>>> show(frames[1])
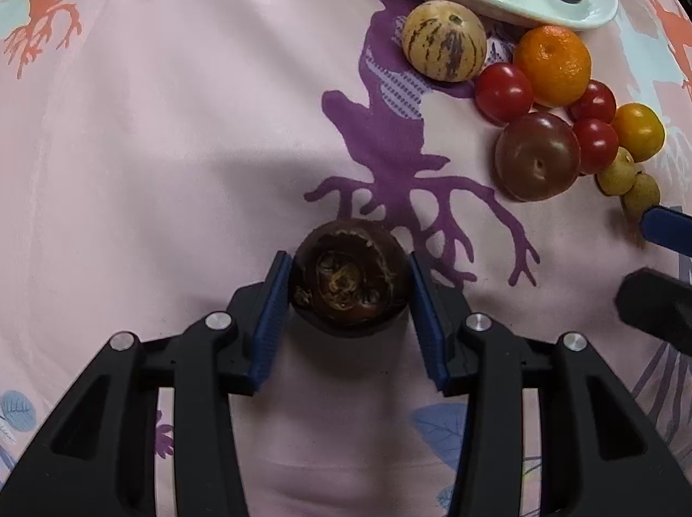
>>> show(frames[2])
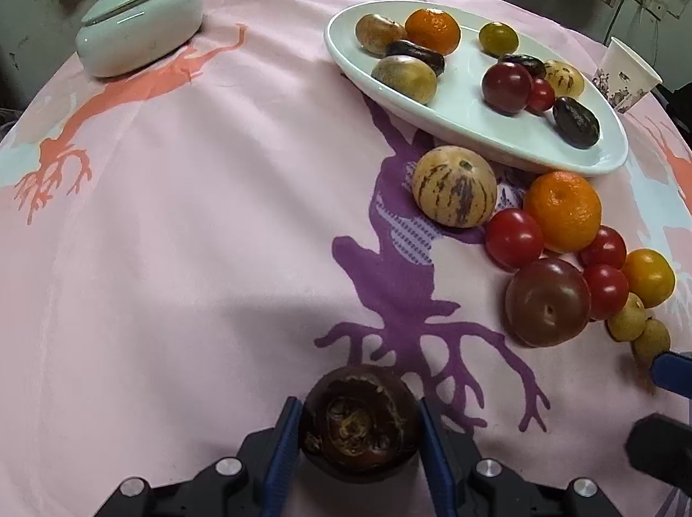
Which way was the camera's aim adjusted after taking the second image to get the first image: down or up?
Down.
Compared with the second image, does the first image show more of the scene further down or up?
Down.
